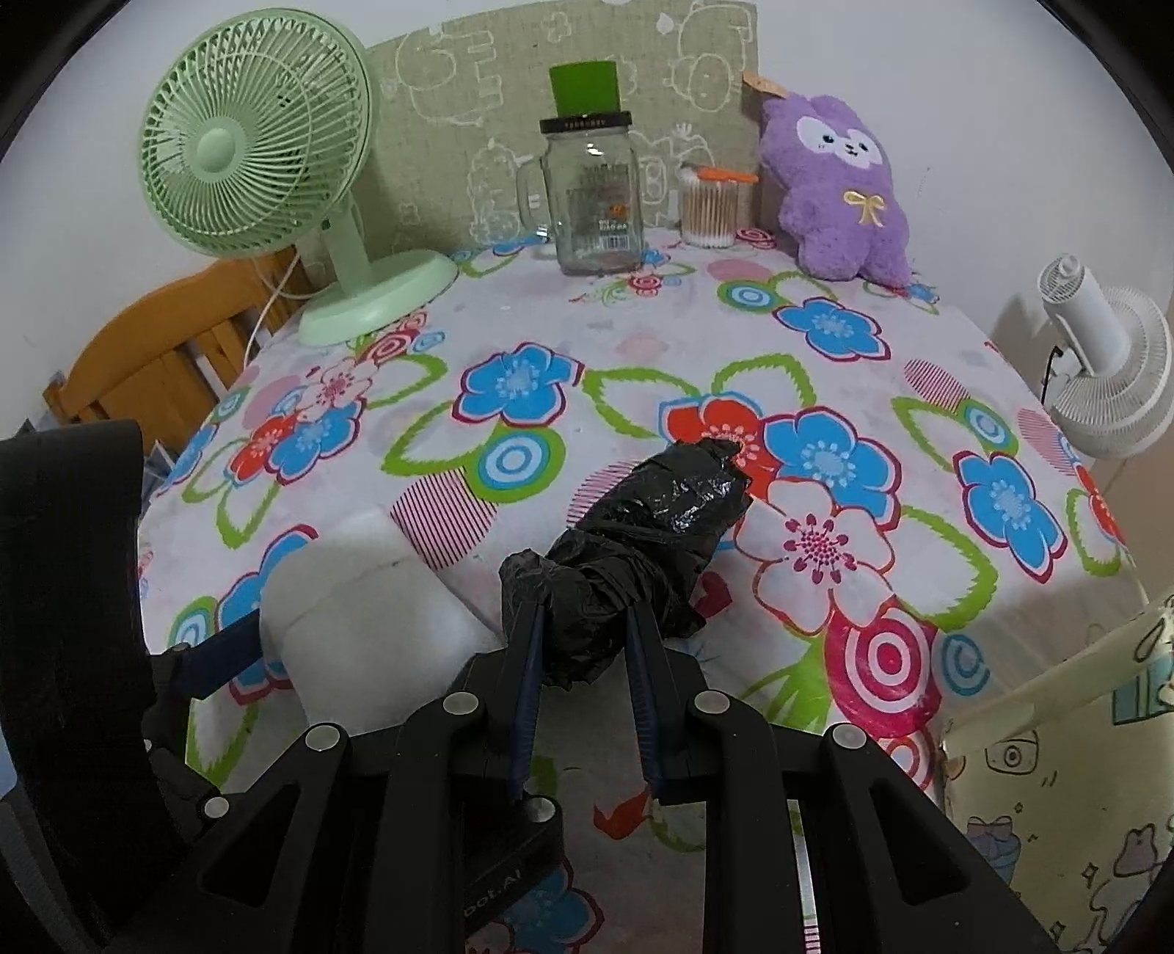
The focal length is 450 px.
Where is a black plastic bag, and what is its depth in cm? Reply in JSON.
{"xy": [654, 531], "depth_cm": 14.3}
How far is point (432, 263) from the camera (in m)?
0.381
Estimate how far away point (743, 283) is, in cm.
31.6
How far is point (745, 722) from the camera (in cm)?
7.1
